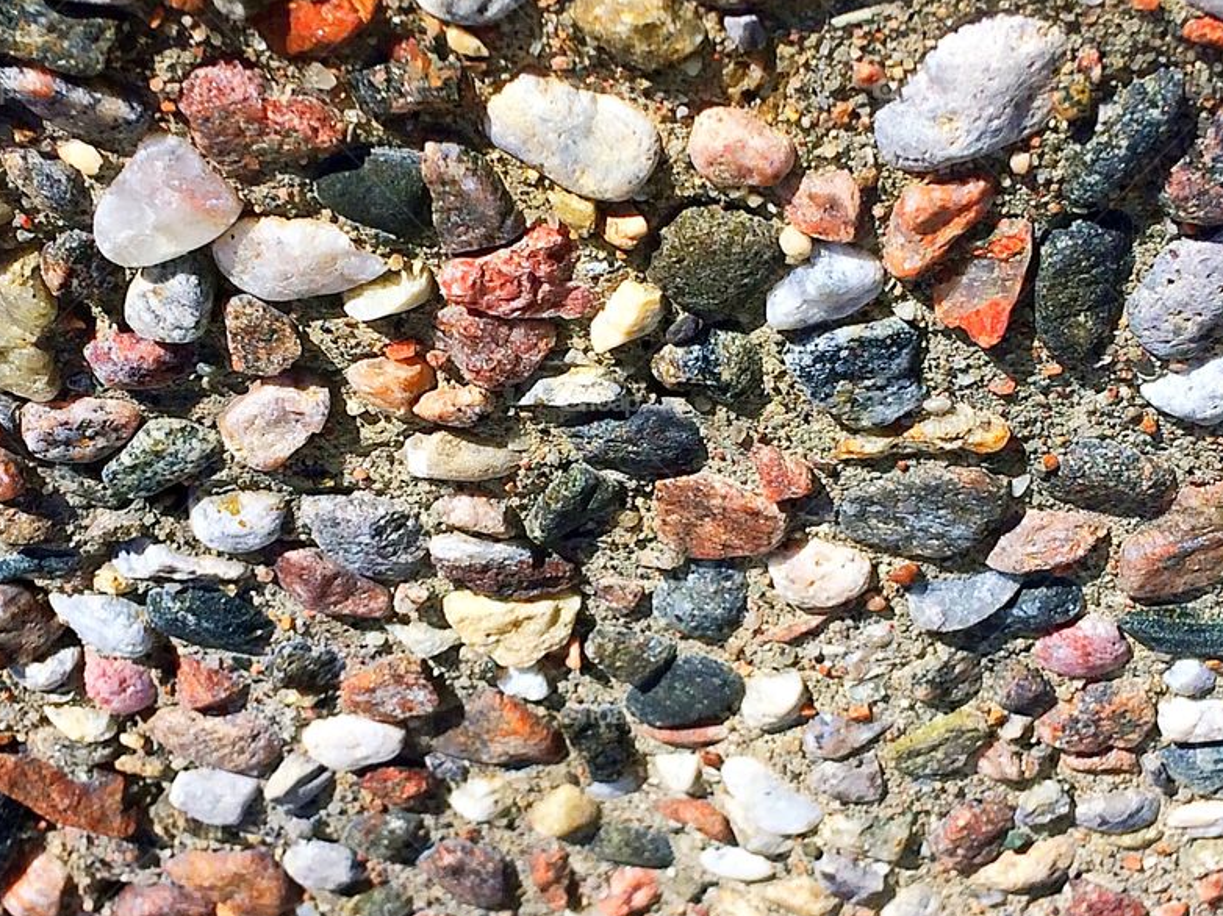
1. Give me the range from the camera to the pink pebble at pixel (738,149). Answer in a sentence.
From the viewpoint of this photo, the pink pebble at pixel (738,149) is 0.289 m away.
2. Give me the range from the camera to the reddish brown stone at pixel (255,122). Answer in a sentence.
From the viewpoint of this photo, the reddish brown stone at pixel (255,122) is 0.293 m away.
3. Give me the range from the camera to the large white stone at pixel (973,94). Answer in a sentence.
From the viewpoint of this photo, the large white stone at pixel (973,94) is 0.279 m away.
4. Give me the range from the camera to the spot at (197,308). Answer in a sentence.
From the viewpoint of this photo, the spot at (197,308) is 0.315 m away.
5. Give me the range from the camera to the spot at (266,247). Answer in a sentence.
From the viewpoint of this photo, the spot at (266,247) is 0.308 m away.
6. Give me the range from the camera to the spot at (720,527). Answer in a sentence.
From the viewpoint of this photo, the spot at (720,527) is 0.337 m away.
